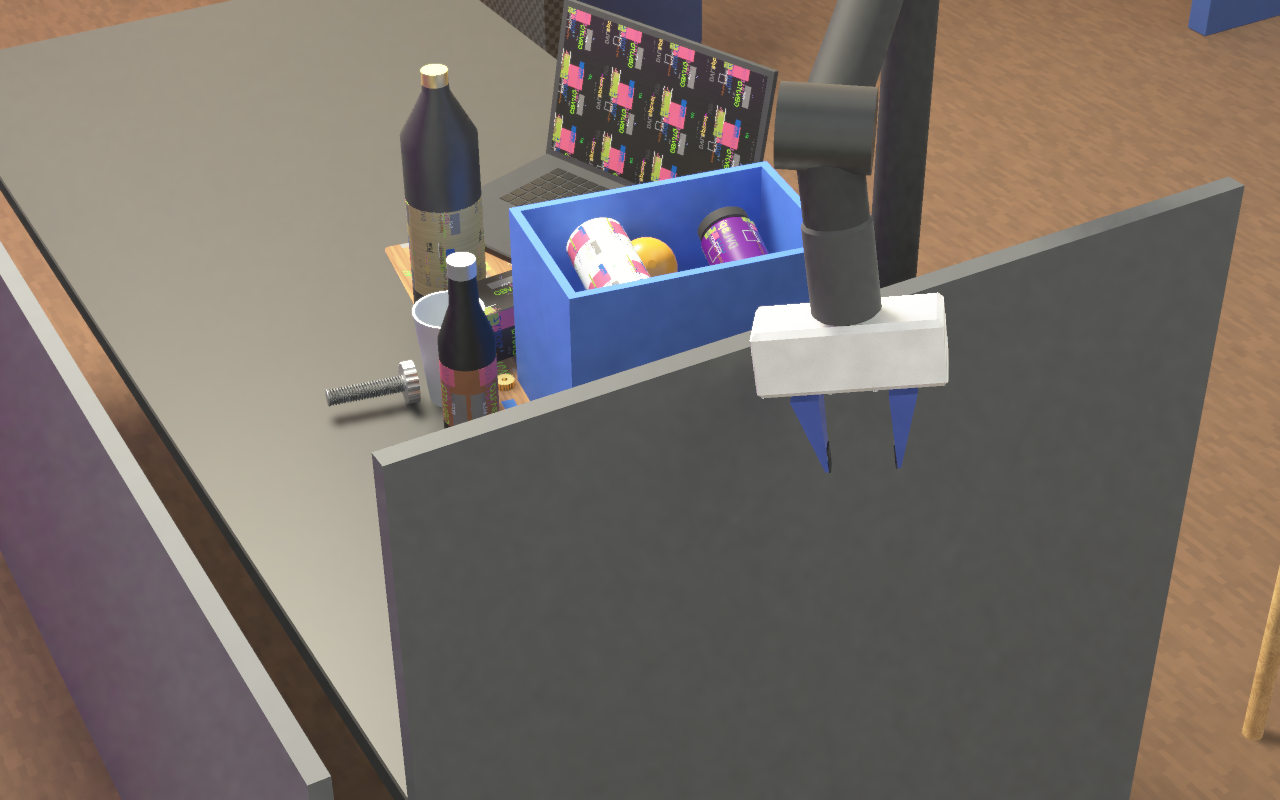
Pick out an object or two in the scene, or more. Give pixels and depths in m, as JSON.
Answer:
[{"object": "gear", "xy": [506, 382], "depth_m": 2.189}]

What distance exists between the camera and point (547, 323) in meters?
2.03

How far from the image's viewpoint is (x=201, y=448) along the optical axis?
6.906 feet

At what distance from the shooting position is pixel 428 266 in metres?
2.26

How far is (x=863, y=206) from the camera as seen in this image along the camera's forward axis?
141.4 centimetres

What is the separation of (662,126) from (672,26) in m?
1.68

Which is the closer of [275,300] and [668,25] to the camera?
[275,300]

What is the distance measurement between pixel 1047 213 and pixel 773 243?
6.194ft

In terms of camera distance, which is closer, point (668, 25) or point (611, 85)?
point (611, 85)

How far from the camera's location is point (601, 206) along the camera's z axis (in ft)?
6.93

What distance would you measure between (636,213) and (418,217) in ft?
0.87

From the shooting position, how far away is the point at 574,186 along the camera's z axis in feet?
8.42

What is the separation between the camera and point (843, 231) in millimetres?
1411

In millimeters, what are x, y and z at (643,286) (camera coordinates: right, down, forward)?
(4, -114, 1954)

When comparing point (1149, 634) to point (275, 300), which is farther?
point (275, 300)

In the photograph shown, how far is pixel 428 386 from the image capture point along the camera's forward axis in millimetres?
2163

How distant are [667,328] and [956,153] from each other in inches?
90.34

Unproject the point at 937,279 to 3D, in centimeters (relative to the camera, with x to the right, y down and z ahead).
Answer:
(24.8, -10.0, 162.5)
